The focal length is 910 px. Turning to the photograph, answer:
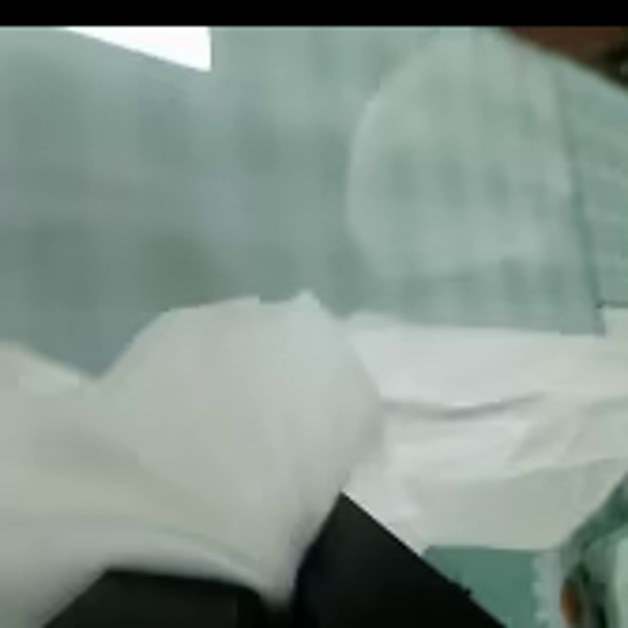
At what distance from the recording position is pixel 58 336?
44.1 cm

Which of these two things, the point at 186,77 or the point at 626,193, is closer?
the point at 186,77

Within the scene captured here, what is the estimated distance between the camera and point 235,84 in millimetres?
555

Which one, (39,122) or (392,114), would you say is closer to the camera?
(39,122)

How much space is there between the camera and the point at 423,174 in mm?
700

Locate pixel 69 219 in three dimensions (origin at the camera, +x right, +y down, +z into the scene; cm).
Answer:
(-12.3, -4.7, 45.5)

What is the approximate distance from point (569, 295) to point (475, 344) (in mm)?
185

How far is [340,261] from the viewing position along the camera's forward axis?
1.998 feet

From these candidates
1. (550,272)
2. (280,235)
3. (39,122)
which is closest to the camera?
(39,122)

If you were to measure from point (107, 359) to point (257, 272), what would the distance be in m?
0.125

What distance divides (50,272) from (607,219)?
2.198 feet

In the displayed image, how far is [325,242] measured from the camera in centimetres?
60.1

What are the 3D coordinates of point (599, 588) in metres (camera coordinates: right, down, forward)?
(0.247, 0.238, 0.776)

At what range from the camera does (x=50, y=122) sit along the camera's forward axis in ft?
1.484

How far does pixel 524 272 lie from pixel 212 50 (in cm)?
36.7

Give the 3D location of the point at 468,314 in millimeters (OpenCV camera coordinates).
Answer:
(121, 0, 713)

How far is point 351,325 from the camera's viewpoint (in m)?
0.603

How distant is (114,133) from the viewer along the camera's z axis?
48.1 cm

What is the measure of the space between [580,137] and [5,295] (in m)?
0.695

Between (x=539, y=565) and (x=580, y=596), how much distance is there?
6.9 centimetres

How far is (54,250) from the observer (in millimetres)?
446

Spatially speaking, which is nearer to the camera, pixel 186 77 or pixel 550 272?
pixel 186 77

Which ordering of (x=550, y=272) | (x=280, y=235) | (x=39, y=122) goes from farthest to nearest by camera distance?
(x=550, y=272)
(x=280, y=235)
(x=39, y=122)
